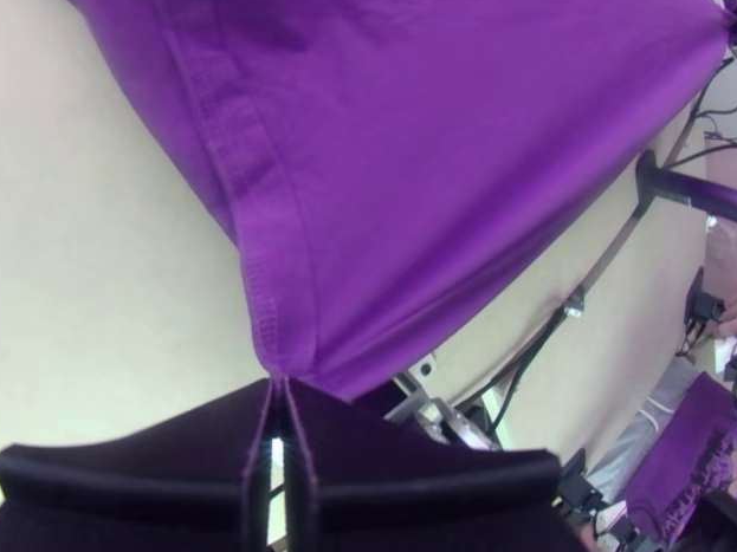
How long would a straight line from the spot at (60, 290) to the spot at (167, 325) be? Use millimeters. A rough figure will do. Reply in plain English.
Just about 54 mm.

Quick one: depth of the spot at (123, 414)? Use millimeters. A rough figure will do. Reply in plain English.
About 176 mm.

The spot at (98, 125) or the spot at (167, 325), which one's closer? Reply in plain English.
The spot at (98, 125) is the nearer one.

